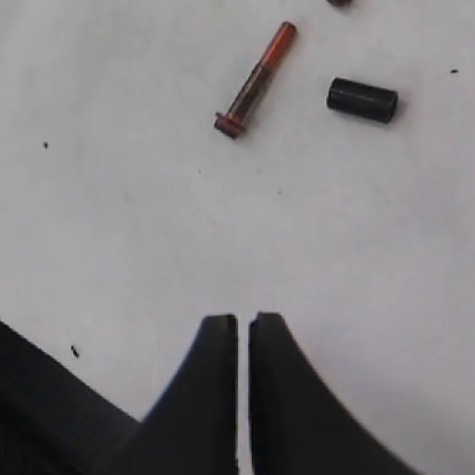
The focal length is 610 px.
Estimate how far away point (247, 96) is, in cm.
35.5
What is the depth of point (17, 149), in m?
0.42
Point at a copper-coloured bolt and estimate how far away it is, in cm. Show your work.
Position in the image: (230, 122)
Endpoints: (223, 132), (296, 31)
Apparent size = √((296 − 223)² + (132 − 31)²) = 125 px
Real size ≈ 7.3 cm
Depth = focal length × real size / apparent size = 610 × 7.3 / 125 = 35.6 cm
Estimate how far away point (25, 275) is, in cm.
41.1
